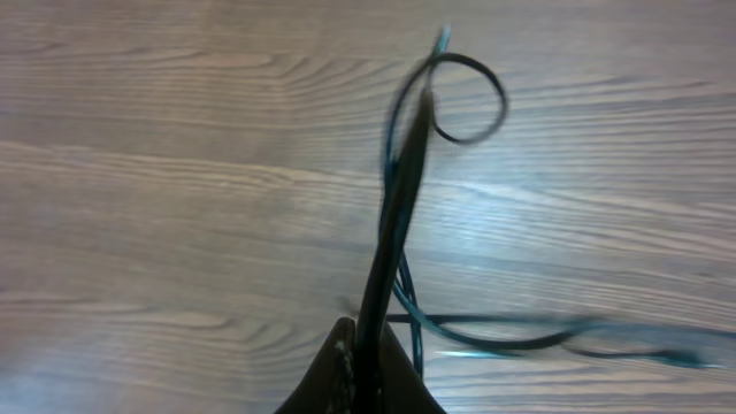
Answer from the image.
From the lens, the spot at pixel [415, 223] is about 378 millimetres away.
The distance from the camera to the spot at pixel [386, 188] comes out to 385 millimetres.
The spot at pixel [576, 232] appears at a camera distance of 361 millimetres.
